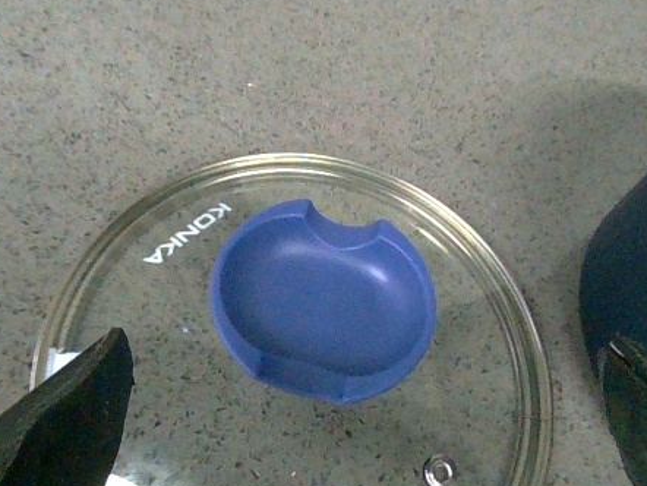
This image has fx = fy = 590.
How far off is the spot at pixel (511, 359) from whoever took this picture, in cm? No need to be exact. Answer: 21 cm
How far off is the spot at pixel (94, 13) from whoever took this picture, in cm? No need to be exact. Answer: 28 cm
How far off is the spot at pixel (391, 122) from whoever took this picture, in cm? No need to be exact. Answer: 27 cm
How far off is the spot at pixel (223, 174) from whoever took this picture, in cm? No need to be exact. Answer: 23 cm
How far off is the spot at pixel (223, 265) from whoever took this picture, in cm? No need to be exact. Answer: 16 cm
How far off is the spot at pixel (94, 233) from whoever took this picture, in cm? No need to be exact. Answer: 21 cm
